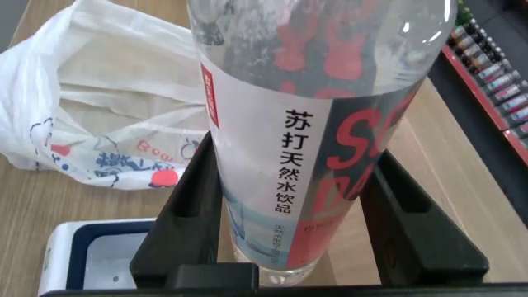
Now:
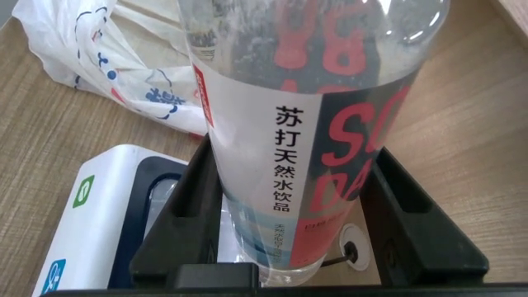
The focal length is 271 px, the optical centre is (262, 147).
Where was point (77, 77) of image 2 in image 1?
[37, 162]
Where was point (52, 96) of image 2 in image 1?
[20, 182]
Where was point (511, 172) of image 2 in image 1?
hidden
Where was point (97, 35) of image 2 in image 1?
[48, 139]
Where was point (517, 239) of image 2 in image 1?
hidden
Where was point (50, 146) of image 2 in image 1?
[27, 221]
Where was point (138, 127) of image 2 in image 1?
[94, 187]
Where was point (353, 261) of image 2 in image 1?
hidden
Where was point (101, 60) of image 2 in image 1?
[54, 159]
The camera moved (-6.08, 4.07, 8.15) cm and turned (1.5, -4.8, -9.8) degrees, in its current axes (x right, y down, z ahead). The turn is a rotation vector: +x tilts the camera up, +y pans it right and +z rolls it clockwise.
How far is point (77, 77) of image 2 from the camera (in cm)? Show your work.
In image 1: (37, 162)
Lens distortion: small
Without the rotation = (37, 162) rotated by (-1.5, 4.8, 9.8) degrees = (73, 134)
Disparity in y = 134 - 77 = 57 px
Pixels from centre = 134 - 147 = -13 px
Depth = (focal length * move down - pixels from centre * move ahead) / disparity = (271 * 4.07 - (-13) * 8.15) / 57 = (1102.97 - (-105.95)) / 57 = 1208.92 / 57 = 21.2 cm
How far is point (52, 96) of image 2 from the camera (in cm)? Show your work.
In image 1: (20, 182)
Lens distortion: small
Without the rotation = (20, 182) rotated by (-1.5, 4.8, 9.8) degrees = (55, 149)
Disparity in y = 149 - 96 = 53 px
Pixels from centre = 149 - 147 = 2 px
Depth = (focal length * move down - pixels from centre * move ahead) / disparity = (271 * 4.07 - 2 * 8.15) / 53 = (1102.97 - 16.3) / 53 = 1086.67 / 53 = 20.5 cm
